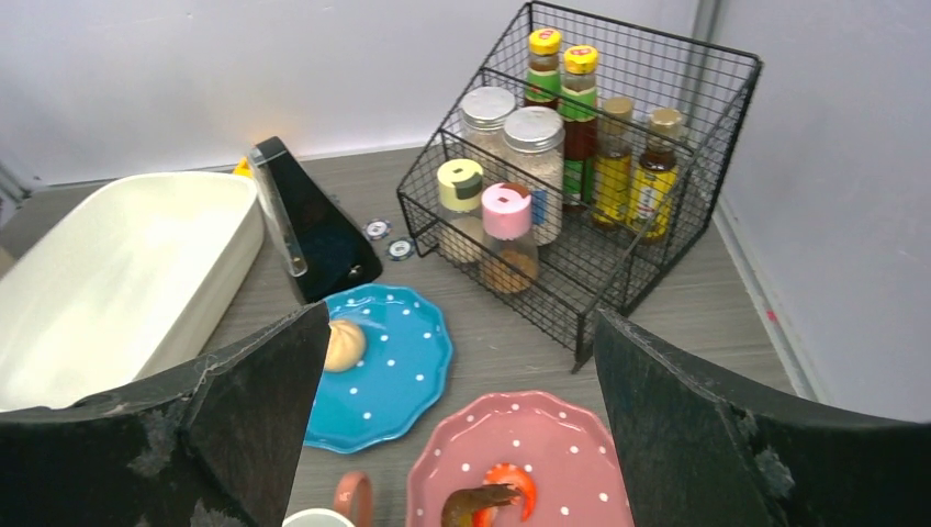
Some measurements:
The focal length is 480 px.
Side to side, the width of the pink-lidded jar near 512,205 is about forty-seven millimetres.
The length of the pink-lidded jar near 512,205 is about one hundred fourteen millimetres.
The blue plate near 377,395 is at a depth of four hundred eighty-four millimetres.
